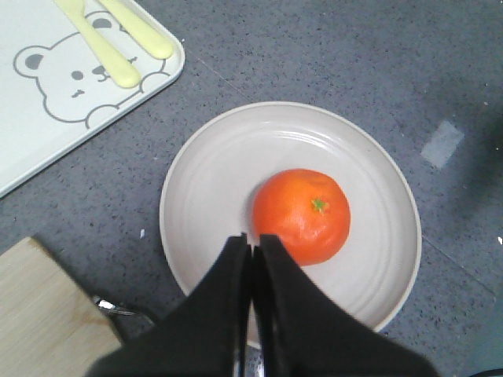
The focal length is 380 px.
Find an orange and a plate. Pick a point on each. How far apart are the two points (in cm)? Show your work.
Orange: at (301, 206), depth ≈ 25.8 cm
Plate: at (257, 140), depth ≈ 33.5 cm
Offset in the image plane ≈ 5.7 cm
Depth offset = 33.5 - 25.8 = 7.7 cm
Straight-line distance = √(offset in the image plane² + depth offset²) = √(5.7² + 7.7²) = 9.6 cm
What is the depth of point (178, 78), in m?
0.357
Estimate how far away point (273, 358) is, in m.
0.082
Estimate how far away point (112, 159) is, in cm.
31.3
